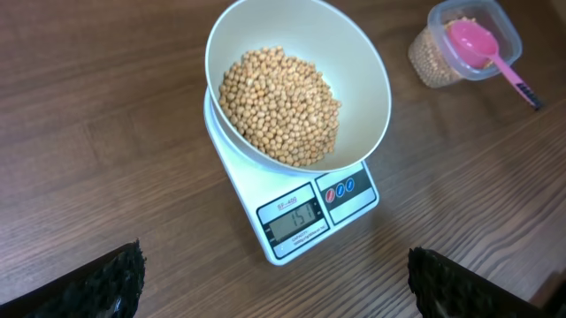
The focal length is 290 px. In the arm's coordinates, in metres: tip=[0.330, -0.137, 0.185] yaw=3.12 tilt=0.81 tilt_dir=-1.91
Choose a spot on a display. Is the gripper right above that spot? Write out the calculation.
Display: pixel (299, 216)
Spot straight below the gripper: (219, 252)
Gap right in the image ≈ 0.077 m
Gap up in the image ≈ 0.036 m
Image right, in the arm's axes = (cos(yaw), sin(yaw)) = (cos(3.12), sin(3.12)) = (-1.000, 0.022)
Image up, in the arm's axes = (-sin(yaw), cos(yaw)) = (-0.022, -1.000)
Move = gap right × image right + gap up × image up = 0.077 × (-1.000, 0.022) + 0.036 × (-0.022, -1.000) = (-0.078, -0.034) m
Target = tip + move = (0.330, -0.137) + (-0.078, -0.034) = (0.252, -0.171) m
Distance to move = √((-0.078)² + (-0.034)²) = 0.085 m
Lined up (within 0.02 m)? 0.085 ≥ 0.02, so no
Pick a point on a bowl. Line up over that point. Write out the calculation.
Bowl: pixel (303, 26)
Spot straight below the gripper: (219, 252)
Gap right in the image ≈ 0.058 m
Gap up in the image ≈ 0.214 m
Image right, in the arm's axes = (cos(yaw), sin(yaw)) = (cos(3.12), sin(3.12)) = (-1.000, 0.022)
Image up, in the arm's axes = (-sin(yaw), cos(yaw)) = (-0.022, -1.000)
Move = gap right × image right + gap up × image up = 0.058 × (-1.000, 0.022) + 0.214 × (-0.022, -1.000) = (-0.063, -0.213) m
Target = tip + move = (0.330, -0.137) + (-0.063, -0.213) = (0.267, -0.350) m
Distance to move = √((-0.063)² + (-0.213)²) = 0.222 m
Lined up already (within 0.02 m)? 0.222 ≥ 0.02, so no
